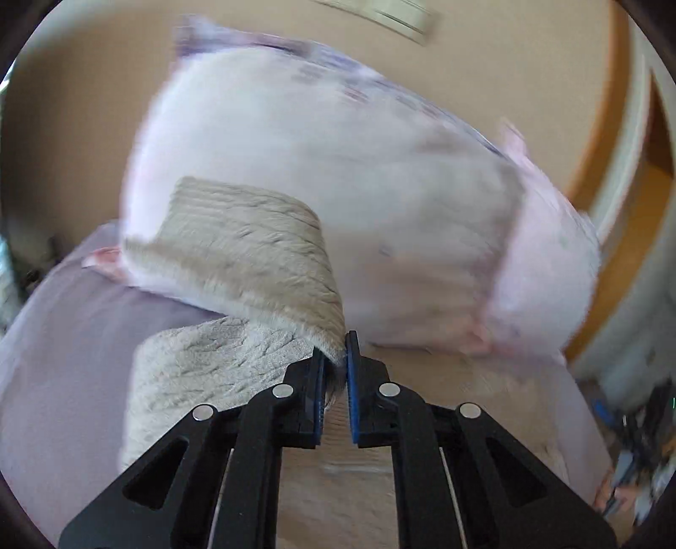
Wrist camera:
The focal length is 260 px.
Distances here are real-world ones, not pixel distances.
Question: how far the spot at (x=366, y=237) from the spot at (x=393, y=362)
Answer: Around 17.3 cm.

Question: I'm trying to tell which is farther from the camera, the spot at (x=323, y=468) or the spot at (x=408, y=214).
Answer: The spot at (x=408, y=214).

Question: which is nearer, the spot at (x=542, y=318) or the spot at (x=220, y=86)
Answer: The spot at (x=220, y=86).

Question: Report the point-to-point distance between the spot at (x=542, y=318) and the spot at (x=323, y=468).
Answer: Around 48.0 cm.

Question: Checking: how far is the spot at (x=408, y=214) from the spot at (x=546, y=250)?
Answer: Around 32.1 cm.

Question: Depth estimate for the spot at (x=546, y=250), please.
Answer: Around 36.4 cm.

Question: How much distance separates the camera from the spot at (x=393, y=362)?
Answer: Around 32.8 cm.

